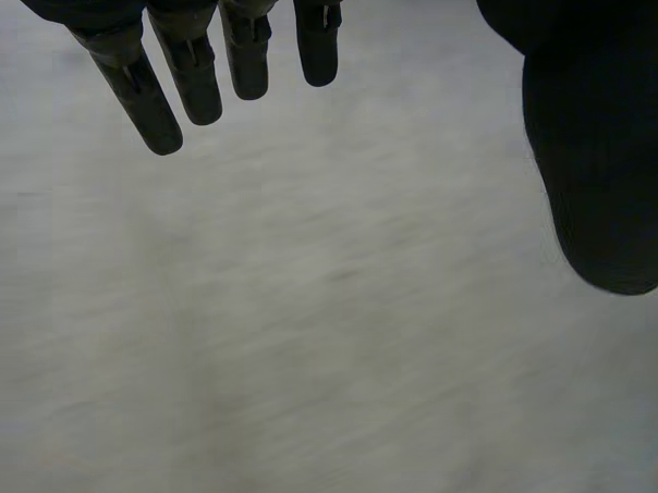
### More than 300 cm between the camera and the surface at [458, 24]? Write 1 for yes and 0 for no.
0

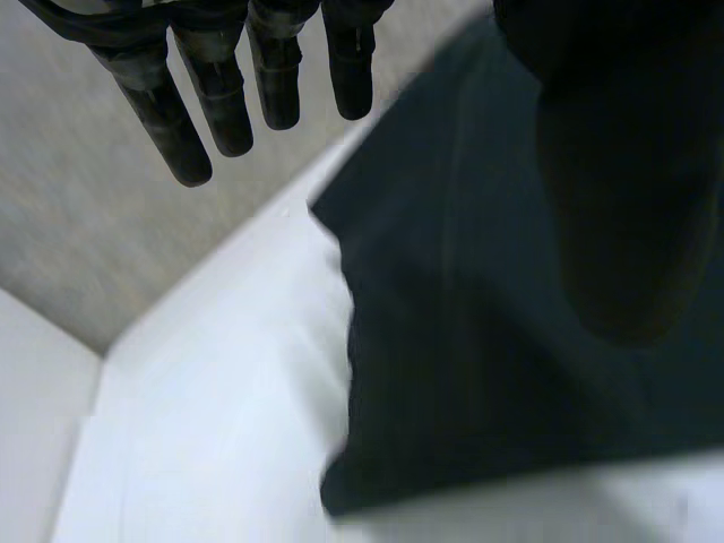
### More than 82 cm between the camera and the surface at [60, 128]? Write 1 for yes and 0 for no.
0

